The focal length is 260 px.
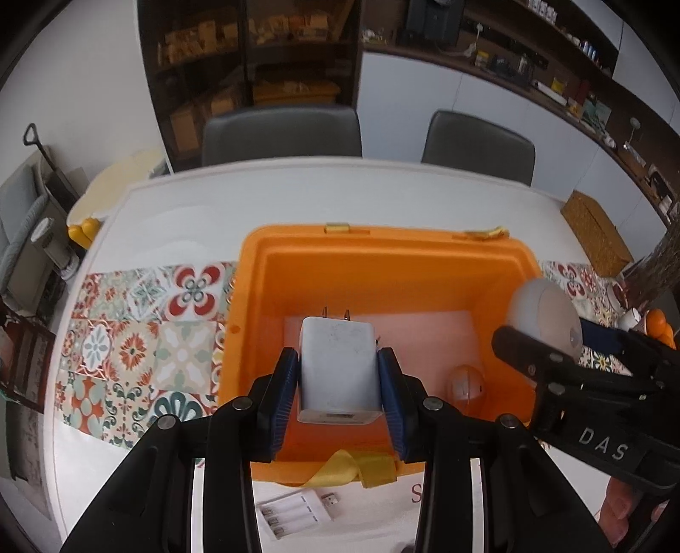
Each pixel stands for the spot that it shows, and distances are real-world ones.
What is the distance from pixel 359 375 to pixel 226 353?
0.095 m

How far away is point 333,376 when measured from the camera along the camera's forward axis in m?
0.107

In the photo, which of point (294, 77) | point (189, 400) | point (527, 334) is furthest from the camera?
point (294, 77)

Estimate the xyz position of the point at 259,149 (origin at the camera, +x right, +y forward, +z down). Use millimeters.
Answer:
(-179, 527, -325)

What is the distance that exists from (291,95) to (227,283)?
91.7cm

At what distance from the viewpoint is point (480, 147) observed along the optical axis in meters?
0.556

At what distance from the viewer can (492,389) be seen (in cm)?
27.0

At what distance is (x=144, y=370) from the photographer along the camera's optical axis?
0.897 ft

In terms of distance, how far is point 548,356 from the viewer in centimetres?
8.4

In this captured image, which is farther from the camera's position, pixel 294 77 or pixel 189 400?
pixel 294 77

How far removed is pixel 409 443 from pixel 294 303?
239mm

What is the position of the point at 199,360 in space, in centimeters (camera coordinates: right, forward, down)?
(-17.5, 29.2, 9.0)

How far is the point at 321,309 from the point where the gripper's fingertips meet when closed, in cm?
18.0

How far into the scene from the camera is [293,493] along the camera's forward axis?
0.714ft

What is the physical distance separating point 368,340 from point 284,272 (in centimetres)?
14.9

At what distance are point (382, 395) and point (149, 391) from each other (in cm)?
32.0

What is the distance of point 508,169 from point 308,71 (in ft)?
3.485

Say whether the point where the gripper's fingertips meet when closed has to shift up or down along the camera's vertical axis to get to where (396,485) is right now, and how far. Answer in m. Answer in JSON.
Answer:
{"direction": "down", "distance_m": 0.184}

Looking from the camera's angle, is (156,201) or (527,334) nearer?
(527,334)

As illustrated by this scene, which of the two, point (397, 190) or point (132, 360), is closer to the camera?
point (132, 360)

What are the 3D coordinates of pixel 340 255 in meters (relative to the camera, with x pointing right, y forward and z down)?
(0.003, 0.228, -0.030)

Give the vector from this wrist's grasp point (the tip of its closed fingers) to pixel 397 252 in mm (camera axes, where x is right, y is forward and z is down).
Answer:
(55, 100, -69)

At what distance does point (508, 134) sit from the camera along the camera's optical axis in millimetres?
526

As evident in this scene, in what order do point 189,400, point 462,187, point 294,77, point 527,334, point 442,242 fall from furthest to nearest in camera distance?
point 294,77, point 462,187, point 189,400, point 442,242, point 527,334

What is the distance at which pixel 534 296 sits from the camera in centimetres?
11.6

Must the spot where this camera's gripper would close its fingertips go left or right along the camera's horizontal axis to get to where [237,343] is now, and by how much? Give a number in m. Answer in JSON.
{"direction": "left", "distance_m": 0.066}

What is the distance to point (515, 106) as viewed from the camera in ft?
2.416
